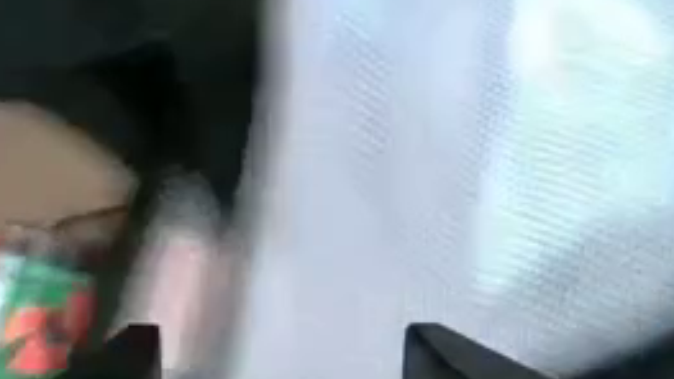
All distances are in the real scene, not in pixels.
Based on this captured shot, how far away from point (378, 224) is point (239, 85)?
24.5cm

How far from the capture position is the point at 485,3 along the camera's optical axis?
40.1 centimetres

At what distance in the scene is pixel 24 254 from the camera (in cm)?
38.8

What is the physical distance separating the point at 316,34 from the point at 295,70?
0.021 m

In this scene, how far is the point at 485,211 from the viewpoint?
0.377 meters

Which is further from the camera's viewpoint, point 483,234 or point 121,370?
point 483,234

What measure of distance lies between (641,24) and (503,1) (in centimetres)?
6.0

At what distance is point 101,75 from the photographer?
0.140 meters

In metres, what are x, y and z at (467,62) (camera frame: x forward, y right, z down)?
(0.396, 0.058, -0.058)

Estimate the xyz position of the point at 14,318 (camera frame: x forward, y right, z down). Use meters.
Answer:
(0.380, -0.156, 0.062)

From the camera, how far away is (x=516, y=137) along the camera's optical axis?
38.2 cm

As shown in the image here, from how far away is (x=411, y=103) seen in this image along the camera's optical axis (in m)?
0.398

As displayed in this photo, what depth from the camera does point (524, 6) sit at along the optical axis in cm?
39.5

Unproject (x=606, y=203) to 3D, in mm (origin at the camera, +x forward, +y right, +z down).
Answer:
(364, 110, 6)

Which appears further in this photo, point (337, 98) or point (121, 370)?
point (337, 98)

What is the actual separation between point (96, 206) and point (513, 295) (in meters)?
0.226

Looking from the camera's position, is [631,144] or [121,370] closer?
[121,370]

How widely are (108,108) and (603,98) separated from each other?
277mm

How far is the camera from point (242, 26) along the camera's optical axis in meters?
0.138

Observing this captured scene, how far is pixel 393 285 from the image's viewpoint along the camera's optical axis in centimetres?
38.0

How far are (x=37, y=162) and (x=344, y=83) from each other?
0.190 m
